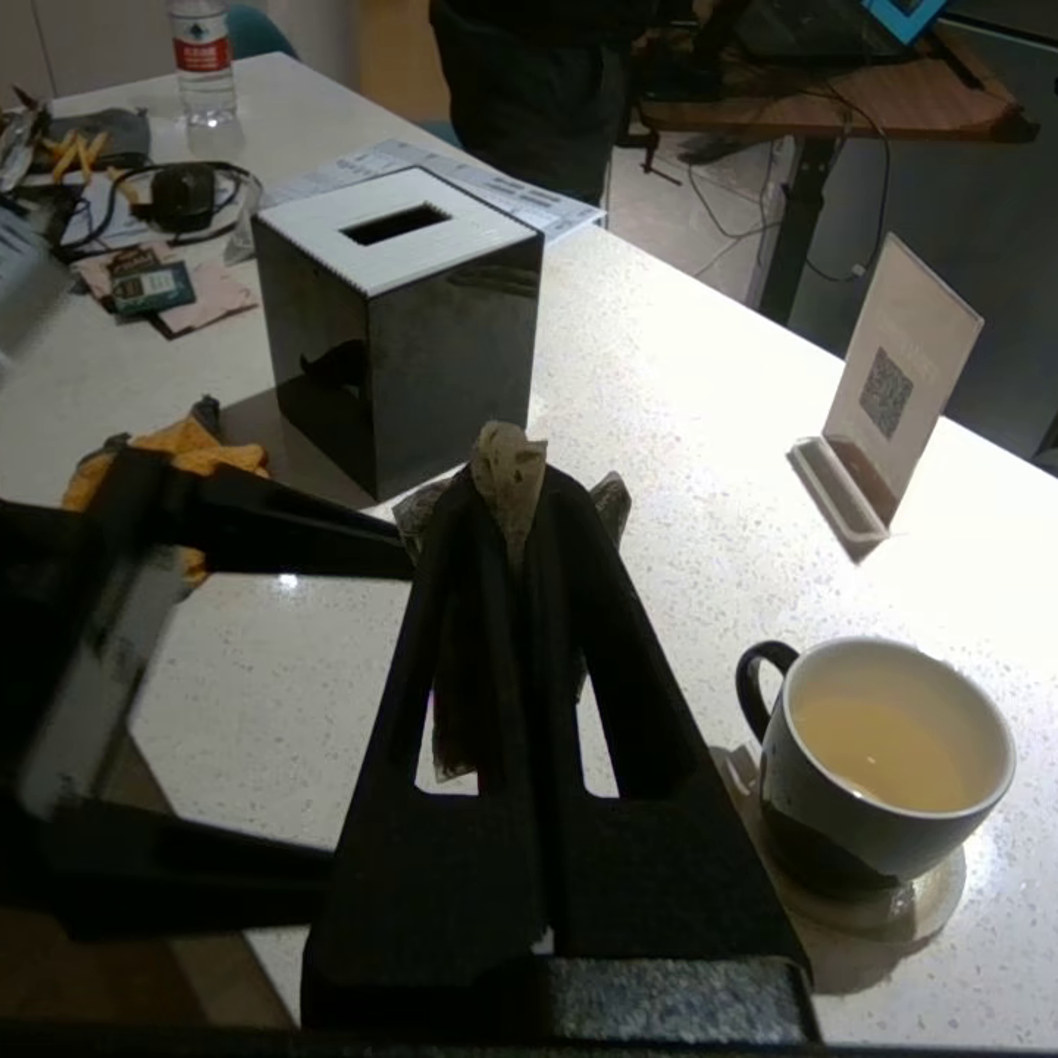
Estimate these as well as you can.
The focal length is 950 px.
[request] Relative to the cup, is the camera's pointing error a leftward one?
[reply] yes
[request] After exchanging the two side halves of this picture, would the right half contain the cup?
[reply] no
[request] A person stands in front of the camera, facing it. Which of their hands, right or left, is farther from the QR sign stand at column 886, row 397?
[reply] right
